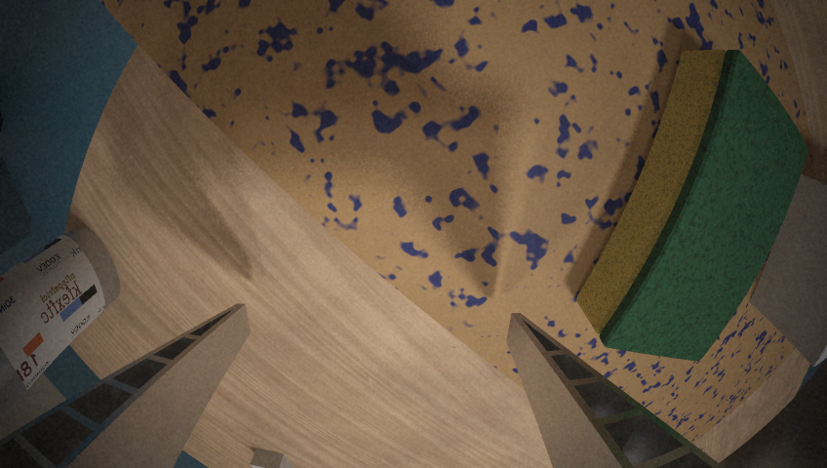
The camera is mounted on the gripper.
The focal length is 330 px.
am I lined up on pixel column 302, row 218 to within 20mm No.
On which side, left or right, of the fingers is the sponge at pixel column 697, row 212? Right.
Which way is pixel column 413, row 107 from the fingertips, left or right, and how far? Right: 14mm.
Vertical misalignment, gripper frame, to the sponge at pixel column 697, row 212: how much and which way? Up: 45mm.
How far is pixel column 413, row 107 in front of your fingers, counting only the gripper's forward direction? 10mm.
Which side of the fingers is pixel column 216, row 401 on, and how far over? Left: 117mm.
please estimate depth for the sponge at pixel column 697, row 212 75mm.
Up or down, and how much, to bring the fingers in line with pixel column 413, row 107 in the wrist camera picture? Up: 71mm.
